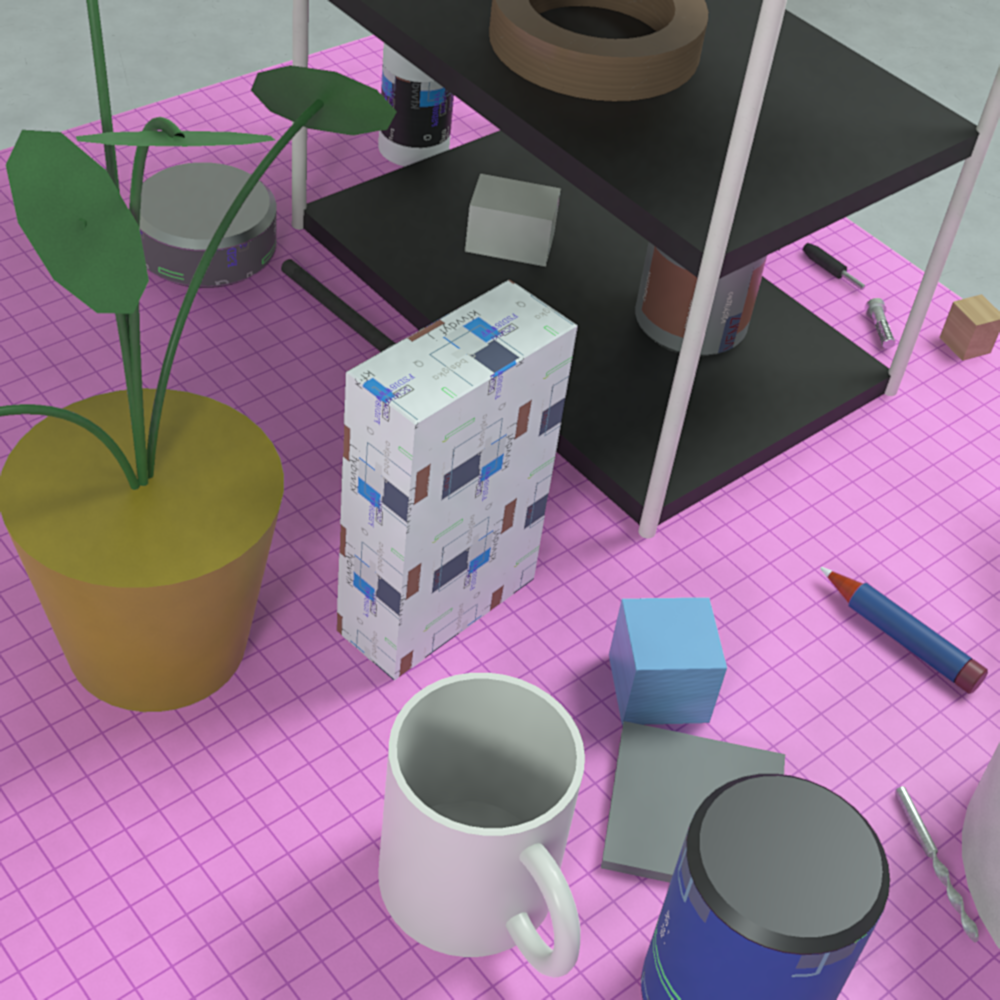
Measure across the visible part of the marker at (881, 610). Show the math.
Actual size ≈ 9.8 cm
Endpoints: (821, 567), (981, 683)
Size in the image = √((981 - 821)² + (683 - 567)²) = 198 px
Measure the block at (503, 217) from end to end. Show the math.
Actual size ≈ 5.1 cm
Endpoints: (469, 211), (554, 227)
Size in the image = √((554 - 469)² + (227 - 211)²) = 86 px
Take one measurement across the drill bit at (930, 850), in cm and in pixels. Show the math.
Actual size ≈ 7.6 cm
Endpoints: (898, 787), (976, 940)
Size in the image = √((976 - 898)² + (940 - 787)²) = 172 px
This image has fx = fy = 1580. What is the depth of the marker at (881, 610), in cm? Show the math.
Depth = focal length × actual size / size in the image = 1580 × 9.8 / 198 = 78.2 cm
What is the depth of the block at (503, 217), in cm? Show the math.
Depth = focal length × actual size / size in the image = 1580 × 5.1 / 86 = 93.7 cm
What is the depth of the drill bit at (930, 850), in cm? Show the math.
Depth = focal length × actual size / size in the image = 1580 × 7.6 / 172 = 69.8 cm
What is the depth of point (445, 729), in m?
0.65
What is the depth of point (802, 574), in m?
0.81
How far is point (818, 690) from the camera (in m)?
0.76
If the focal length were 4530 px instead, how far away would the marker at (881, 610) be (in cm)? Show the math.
Depth = focal length × actual size / size in the image = 4530 × 9.8 / 198 = 224.2 cm
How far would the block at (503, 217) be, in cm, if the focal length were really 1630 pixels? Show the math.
Depth = focal length × actual size / size in the image = 1630 × 5.1 / 86 = 96.7 cm
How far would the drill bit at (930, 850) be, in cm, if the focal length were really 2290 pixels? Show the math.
Depth = focal length × actual size / size in the image = 2290 × 7.6 / 172 = 101.2 cm
